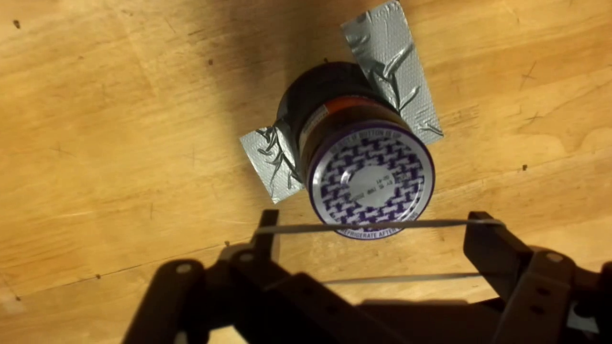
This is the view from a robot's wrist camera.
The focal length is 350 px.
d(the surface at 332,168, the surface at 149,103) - 8 inches
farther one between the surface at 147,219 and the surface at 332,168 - the surface at 147,219
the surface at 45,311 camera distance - 14 inches
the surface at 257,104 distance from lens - 12 inches
